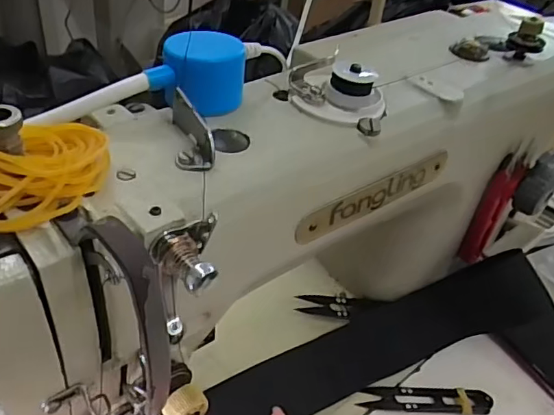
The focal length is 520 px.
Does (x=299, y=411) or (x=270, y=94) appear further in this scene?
(x=299, y=411)

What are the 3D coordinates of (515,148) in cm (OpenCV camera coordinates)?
(17.1, -4.3, 38.4)

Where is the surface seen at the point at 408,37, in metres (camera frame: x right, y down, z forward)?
(0.095, -0.124, 0.383)

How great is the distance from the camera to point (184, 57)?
0.794 ft

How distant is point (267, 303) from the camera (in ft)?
1.478

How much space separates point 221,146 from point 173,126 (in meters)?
0.025

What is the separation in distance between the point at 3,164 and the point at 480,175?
319 millimetres

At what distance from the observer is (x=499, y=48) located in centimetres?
36.4

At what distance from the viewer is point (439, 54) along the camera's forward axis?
1.137 ft

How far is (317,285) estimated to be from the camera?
0.475 meters

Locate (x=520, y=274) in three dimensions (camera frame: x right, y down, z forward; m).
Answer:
(0.190, 0.053, 0.418)

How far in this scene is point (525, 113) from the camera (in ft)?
1.218

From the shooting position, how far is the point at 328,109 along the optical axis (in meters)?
0.276

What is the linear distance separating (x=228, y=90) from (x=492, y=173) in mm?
226

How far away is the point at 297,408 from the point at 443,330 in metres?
0.136

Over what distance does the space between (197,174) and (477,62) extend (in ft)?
0.769

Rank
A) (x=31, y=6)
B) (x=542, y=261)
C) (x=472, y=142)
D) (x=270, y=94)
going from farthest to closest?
(x=31, y=6) > (x=542, y=261) > (x=472, y=142) > (x=270, y=94)

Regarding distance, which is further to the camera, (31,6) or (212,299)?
(31,6)

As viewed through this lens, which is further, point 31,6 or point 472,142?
point 31,6

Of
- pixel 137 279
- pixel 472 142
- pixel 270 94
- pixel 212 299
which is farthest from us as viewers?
pixel 472 142

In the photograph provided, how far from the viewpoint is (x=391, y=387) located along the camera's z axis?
0.411m

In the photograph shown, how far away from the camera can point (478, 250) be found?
0.440 m

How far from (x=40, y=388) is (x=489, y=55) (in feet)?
1.115
